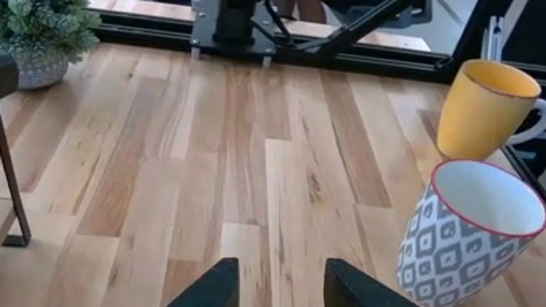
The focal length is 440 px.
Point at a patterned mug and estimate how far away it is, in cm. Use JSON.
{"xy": [483, 198], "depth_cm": 35.3}
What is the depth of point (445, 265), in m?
0.33
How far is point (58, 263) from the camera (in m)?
0.35
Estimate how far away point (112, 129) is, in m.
0.49
